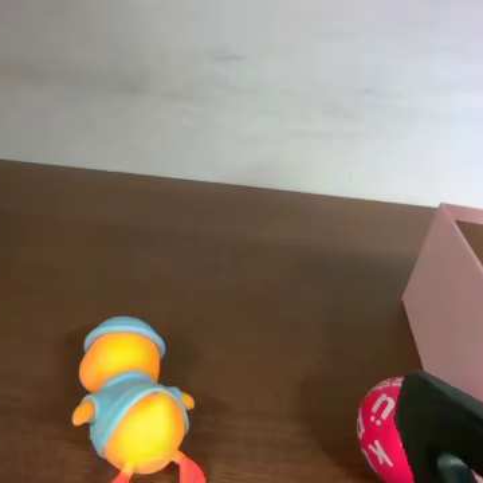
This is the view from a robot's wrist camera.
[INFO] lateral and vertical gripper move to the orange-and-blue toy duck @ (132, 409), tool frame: Left 35 mm, then down 118 mm.
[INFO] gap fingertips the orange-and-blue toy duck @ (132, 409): 162 mm.
